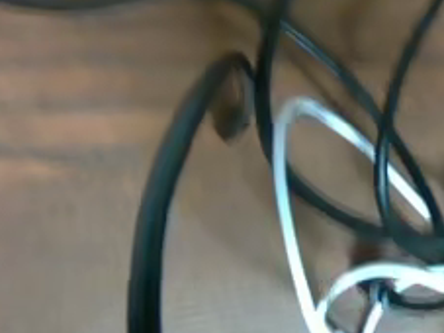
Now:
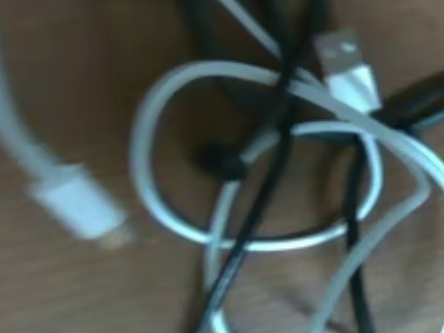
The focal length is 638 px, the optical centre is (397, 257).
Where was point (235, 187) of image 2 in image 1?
[382, 306]
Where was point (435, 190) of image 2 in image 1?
out of view
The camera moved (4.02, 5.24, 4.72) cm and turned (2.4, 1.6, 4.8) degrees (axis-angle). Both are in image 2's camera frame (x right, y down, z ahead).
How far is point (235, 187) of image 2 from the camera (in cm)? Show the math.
Same point in image 1: (382, 306)
Lens distortion: small
Corrected for the turn = (382, 306) rotated by (-2.4, -1.6, -4.8) degrees = (369, 335)
Parallax in y = 335 − 187 = 148 px
Pixels from centre = 335 − 257 = 78 px
Depth = (focal length × move down − pixels from centre × move ahead) / parallax = (638 × 5.24 − 78 × 4.72) / 148 = (3343.12 − 368.16) / 148 = 2974.96 / 148 = 20.1 cm
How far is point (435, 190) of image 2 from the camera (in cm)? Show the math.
Same point in image 1: out of view, so can't triangulate
Depth by eye ≈ 21.5 cm
